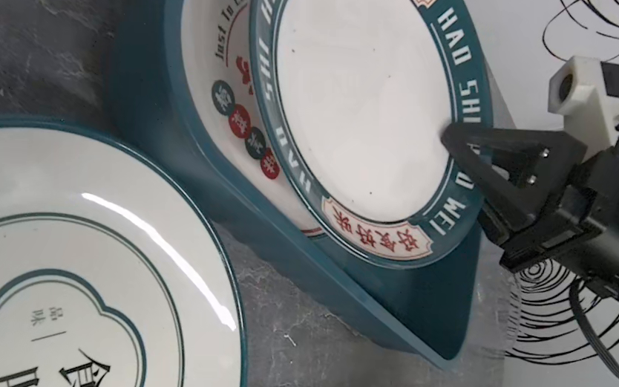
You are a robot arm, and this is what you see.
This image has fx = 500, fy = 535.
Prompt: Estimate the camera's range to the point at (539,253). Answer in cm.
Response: The point at (539,253) sits about 33.8 centimetres away.

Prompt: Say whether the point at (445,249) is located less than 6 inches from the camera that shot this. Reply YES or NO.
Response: NO

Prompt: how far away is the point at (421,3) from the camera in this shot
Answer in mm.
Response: Its depth is about 350 millimetres.

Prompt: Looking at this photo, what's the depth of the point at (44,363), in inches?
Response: That's 7.3 inches.

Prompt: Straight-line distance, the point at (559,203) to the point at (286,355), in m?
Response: Around 0.192 metres.

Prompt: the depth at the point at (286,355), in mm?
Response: 332 millimetres.

